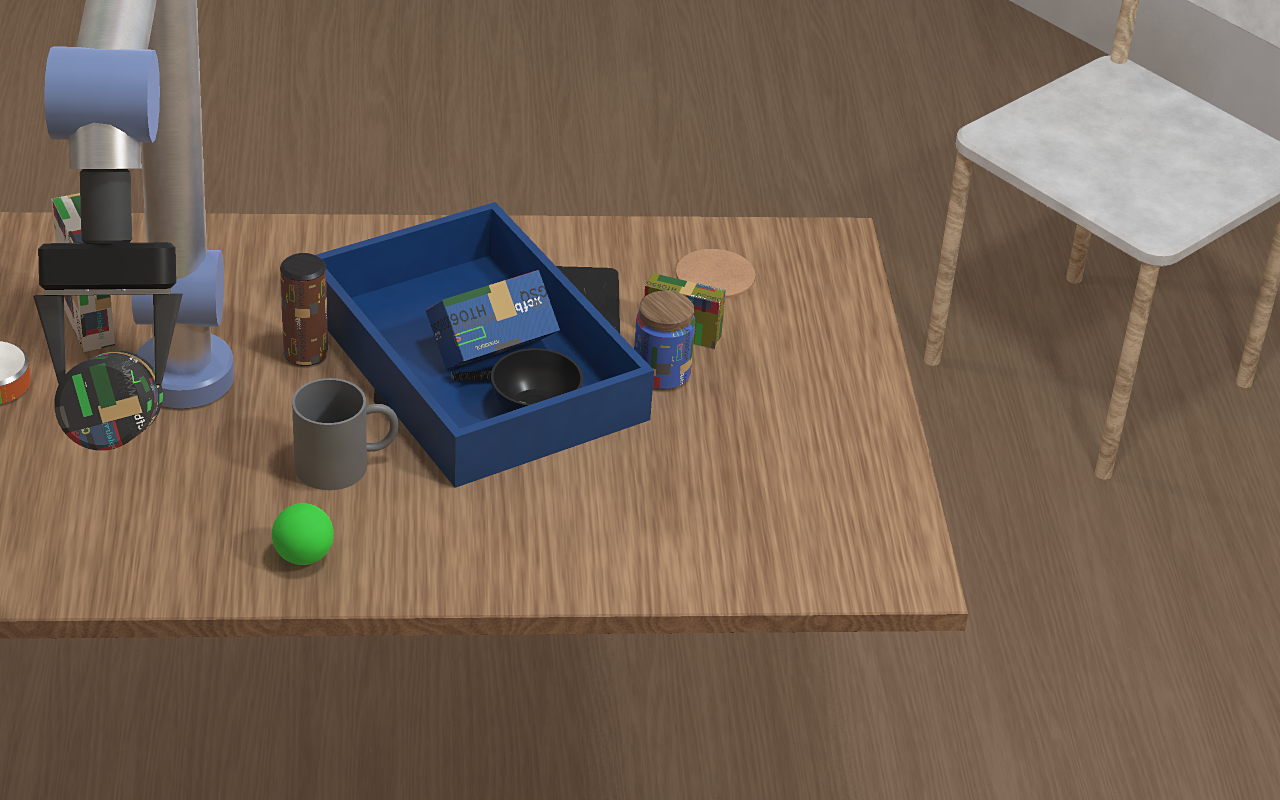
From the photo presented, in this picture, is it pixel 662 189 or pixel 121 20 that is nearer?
pixel 121 20

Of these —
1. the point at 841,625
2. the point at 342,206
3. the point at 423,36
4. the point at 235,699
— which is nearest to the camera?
the point at 841,625

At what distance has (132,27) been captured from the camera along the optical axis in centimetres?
244.0

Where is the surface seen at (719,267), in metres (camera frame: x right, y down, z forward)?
(0.101, -0.168, 3.254)

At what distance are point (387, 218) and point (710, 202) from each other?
151.0 centimetres

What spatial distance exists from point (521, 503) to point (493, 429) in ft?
0.29

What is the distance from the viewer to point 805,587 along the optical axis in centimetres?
281.0

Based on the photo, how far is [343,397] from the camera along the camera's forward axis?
2.90 meters

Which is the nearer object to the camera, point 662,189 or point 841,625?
point 841,625

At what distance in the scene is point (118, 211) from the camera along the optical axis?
7.920 feet

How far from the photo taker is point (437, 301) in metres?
3.17

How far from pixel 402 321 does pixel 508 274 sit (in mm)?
164

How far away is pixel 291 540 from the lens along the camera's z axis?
275.0 centimetres

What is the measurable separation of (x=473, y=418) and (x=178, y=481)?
350 millimetres

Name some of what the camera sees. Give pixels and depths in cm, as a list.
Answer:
- can [304,309]: 300.0 cm
- bowl [533,377]: 303.8 cm

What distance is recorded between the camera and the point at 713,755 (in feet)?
12.03

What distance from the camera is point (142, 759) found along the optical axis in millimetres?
3598

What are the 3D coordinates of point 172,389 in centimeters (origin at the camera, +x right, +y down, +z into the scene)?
(-54.0, -1.2, 296.2)
